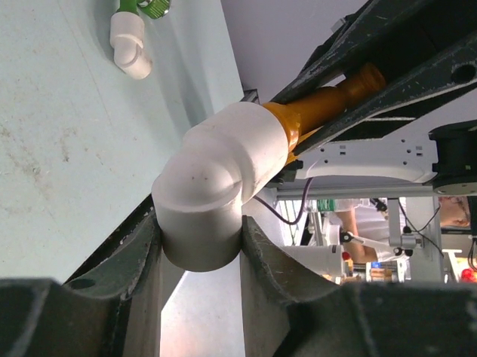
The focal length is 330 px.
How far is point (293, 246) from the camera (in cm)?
94.1
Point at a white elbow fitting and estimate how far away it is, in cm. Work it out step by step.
Location: (131, 58)
Edges: (114, 48), (142, 42)
Size in pixels = √((142 − 114)² + (48 − 42)²) = 29 px
Actual size ≈ 3.2 cm
Depth = focal length × actual size ÷ size in pixels = 330 × 3.2 ÷ 29 = 36.4 cm
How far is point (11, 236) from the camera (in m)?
0.260
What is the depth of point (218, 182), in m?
0.113
